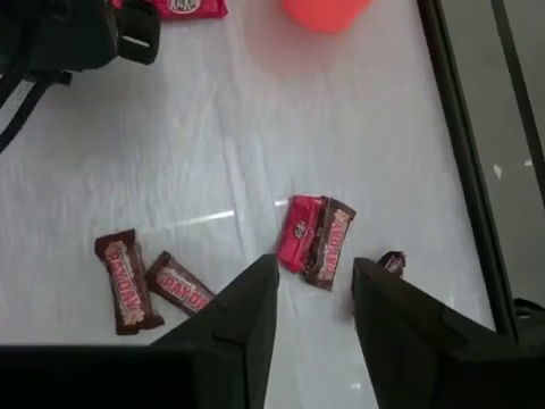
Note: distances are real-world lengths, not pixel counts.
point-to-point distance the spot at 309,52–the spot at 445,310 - 412 mm
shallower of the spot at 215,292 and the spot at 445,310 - the spot at 445,310
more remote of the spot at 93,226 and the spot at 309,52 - the spot at 309,52
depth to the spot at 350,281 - 409 mm
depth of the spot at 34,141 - 353 mm
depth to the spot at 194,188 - 383 mm
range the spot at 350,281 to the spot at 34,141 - 350 mm
